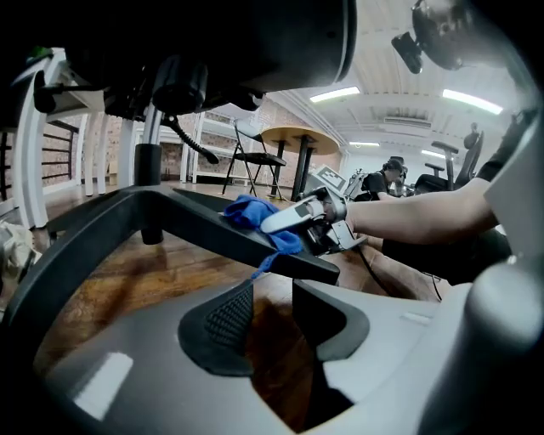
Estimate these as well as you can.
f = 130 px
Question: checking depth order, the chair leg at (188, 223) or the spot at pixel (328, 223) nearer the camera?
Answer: chair leg at (188, 223)

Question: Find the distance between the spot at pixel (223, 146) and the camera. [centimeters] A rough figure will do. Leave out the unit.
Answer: 244

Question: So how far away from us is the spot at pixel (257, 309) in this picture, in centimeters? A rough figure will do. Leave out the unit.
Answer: 18

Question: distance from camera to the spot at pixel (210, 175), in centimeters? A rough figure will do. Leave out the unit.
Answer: 200

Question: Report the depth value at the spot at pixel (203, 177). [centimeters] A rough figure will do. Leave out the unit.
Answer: 224

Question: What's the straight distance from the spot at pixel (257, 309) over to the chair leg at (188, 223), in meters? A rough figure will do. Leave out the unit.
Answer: 0.17

